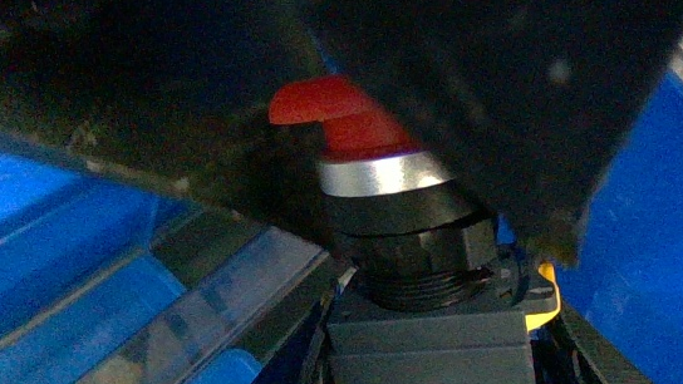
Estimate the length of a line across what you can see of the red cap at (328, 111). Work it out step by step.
True size ≈ 1.8 cm
Edge pixels: (284, 86), (398, 151)
Apparent size = √((398 − 284)² + (151 − 86)²) = 131 px
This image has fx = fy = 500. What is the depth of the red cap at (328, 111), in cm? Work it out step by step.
Distance = focal length × true size ÷ apparent size = 500 × 1.8 ÷ 131 = 6.9 cm
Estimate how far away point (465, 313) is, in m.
0.07
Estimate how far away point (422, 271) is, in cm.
7.4
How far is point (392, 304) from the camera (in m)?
0.08
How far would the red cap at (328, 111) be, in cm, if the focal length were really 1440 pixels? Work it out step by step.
Distance = focal length × true size ÷ apparent size = 1440 × 1.8 ÷ 131 = 19.8 cm
